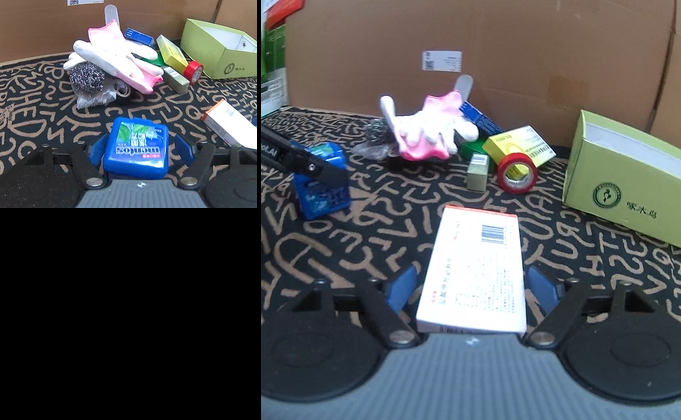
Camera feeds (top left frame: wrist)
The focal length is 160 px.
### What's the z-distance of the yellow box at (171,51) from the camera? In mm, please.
300

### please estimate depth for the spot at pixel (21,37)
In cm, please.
26.8

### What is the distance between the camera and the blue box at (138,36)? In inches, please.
10.9

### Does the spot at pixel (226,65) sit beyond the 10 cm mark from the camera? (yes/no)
yes

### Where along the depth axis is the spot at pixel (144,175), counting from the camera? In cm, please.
10.2

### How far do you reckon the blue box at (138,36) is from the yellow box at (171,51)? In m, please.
0.075

